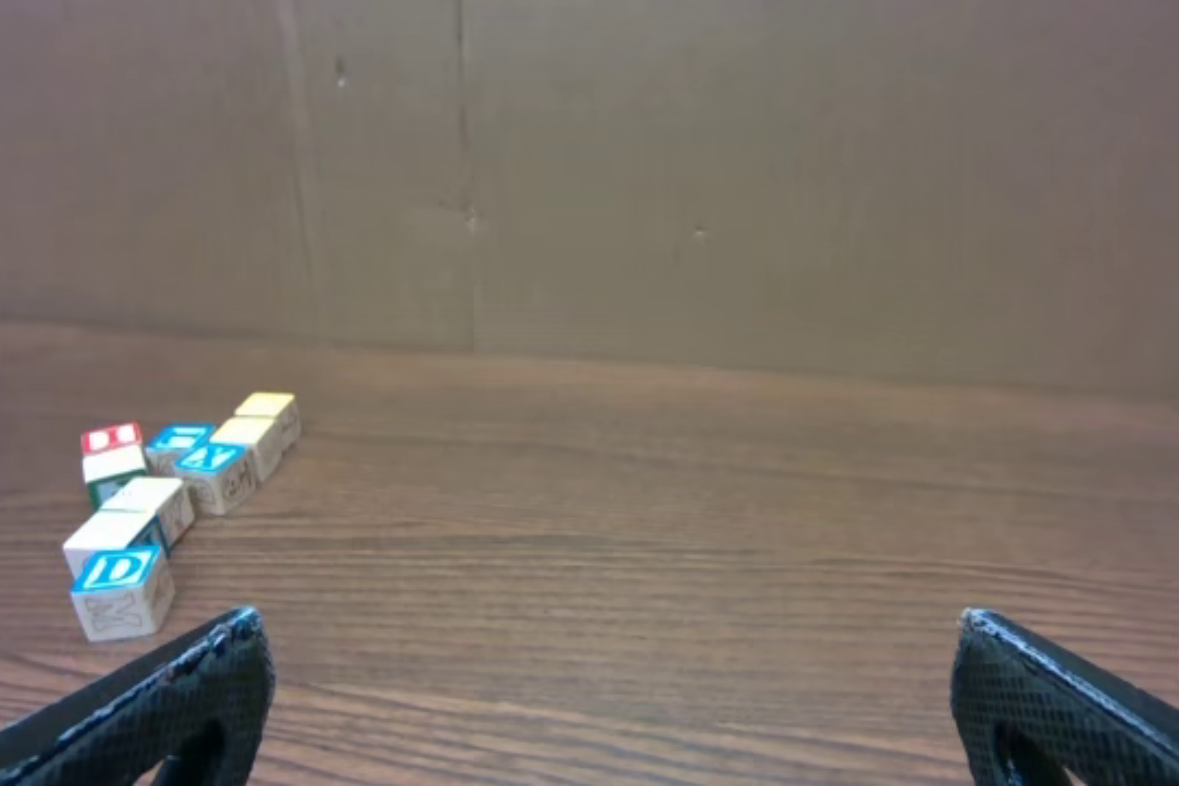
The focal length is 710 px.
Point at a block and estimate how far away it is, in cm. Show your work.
Position in the image: (121, 590)
Edges: (117, 551), (128, 636)
Size in the image = sqrt((128 - 117)^2 + (636 - 551)^2) = 86 px
Physical size: about 3.9 cm
Distance from the camera = focal length * physical size / size in the image = 710 * 3.9 / 86 = 32.2 cm
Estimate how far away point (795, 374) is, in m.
0.622
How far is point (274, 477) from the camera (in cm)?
45.3
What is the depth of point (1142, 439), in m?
0.533
